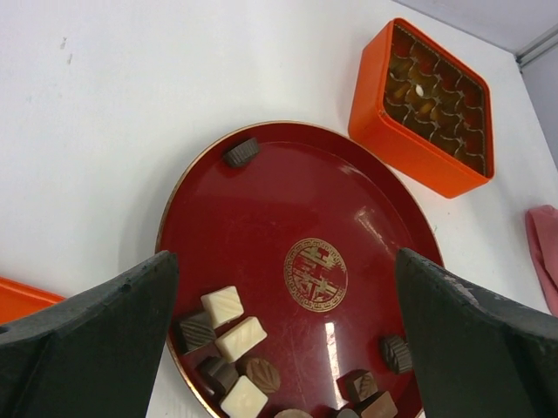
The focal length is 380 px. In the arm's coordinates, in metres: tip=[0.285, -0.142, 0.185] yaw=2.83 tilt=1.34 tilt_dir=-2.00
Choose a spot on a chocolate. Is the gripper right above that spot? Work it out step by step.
Chocolate: at (218, 372)
Going straight down, the gripper lands at: (189, 315)
Error right in the picture ≈ 0.023 m
Error up in the picture ≈ -0.038 m
Picture right, in the arm's axes = (cos(yaw), sin(yaw)) = (cos(2.83), sin(2.83)) = (-0.952, 0.307)
Picture up, in the arm's axes = (-sin(yaw), cos(yaw)) = (-0.307, -0.952)
Move = error right × picture right + error up × picture up = 0.023 × (-0.952, 0.307) + (-0.038) × (-0.307, -0.952) = (-0.010, 0.043) m
Goal = tip + move = (0.285, -0.142) + (-0.010, 0.043) = (0.275, -0.099) m
Length of the move = √((-0.010)² + 0.043²) = 0.044 m
Lined up (within 0.02 m)? 0.044 ≥ 0.02, so no
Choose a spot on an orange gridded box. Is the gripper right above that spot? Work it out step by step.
Orange gridded box: at (421, 117)
Going straight down, the gripper lands at: (189, 315)
Error right in the picture ≈ 0.253 m
Error up in the picture ≈ 0.254 m
Picture right, in the arm's axes = (cos(yaw), sin(yaw)) = (cos(2.83), sin(2.83)) = (-0.952, 0.307)
Picture up, in the arm's axes = (-sin(yaw), cos(yaw)) = (-0.307, -0.952)
Move = error right × picture right + error up × picture up = 0.253 × (-0.952, 0.307) + 0.254 × (-0.307, -0.952) = (-0.319, -0.164) m
Goal = tip + move = (0.285, -0.142) + (-0.319, -0.164) = (-0.034, -0.306) m
Length of the move = √((-0.319)² + (-0.164)²) = 0.359 m
Lined up (within 0.02 m)? 0.359 ≥ 0.02, so no
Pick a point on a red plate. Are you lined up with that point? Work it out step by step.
Red plate: at (288, 226)
Going straight down, the gripper lands at: (189, 315)
Error right in the picture ≈ 0.086 m
Error up in the picture ≈ 0.091 m
Picture right, in the arm's axes = (cos(yaw), sin(yaw)) = (cos(2.83), sin(2.83)) = (-0.952, 0.307)
Picture up, in the arm's axes = (-sin(yaw), cos(yaw)) = (-0.307, -0.952)
Move = error right × picture right + error up × picture up = 0.086 × (-0.952, 0.307) + 0.091 × (-0.307, -0.952) = (-0.110, -0.060) m
Goal = tip + move = (0.285, -0.142) + (-0.110, -0.060) = (0.175, -0.202) m
Length of the move = √((-0.110)² + (-0.060)²) = 0.125 m
Lined up (within 0.02 m)? 0.125 ≥ 0.02, so no
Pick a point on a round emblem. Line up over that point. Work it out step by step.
Round emblem: at (316, 274)
Going straight down, the gripper lands at: (189, 315)
Error right in the picture ≈ 0.117 m
Error up in the picture ≈ 0.048 m
Picture right, in the arm's axes = (cos(yaw), sin(yaw)) = (cos(2.83), sin(2.83)) = (-0.952, 0.307)
Picture up, in the arm's axes = (-sin(yaw), cos(yaw)) = (-0.307, -0.952)
Move = error right × picture right + error up × picture up = 0.117 × (-0.952, 0.307) + 0.048 × (-0.307, -0.952) = (-0.126, -0.010) m
Goal = tip + move = (0.285, -0.142) + (-0.126, -0.010) = (0.159, -0.152) m
Length of the move = √((-0.126)² + (-0.010)²) = 0.126 m
Lined up to begin with (within 0.02 m)? 0.126 ≥ 0.02, so no
